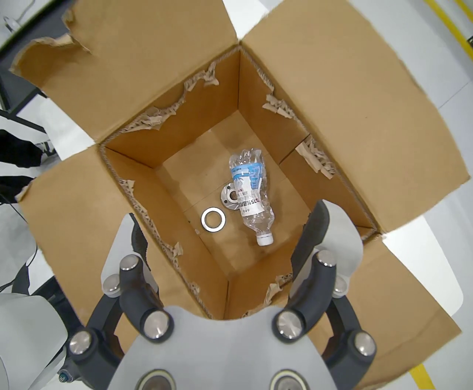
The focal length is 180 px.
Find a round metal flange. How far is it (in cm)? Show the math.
Pixel: (228, 196)
Opposite edges: (225, 185), (231, 209)
Size in pixels = √((231 − 225)² + (209 − 185)²) = 25 px
True size ≈ 5.3 cm
Depth = focal length × true size ÷ size in pixels = 180 × 5.3 ÷ 25 = 38.2 cm
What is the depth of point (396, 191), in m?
0.201
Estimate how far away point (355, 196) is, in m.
0.211
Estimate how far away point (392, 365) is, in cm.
16.3
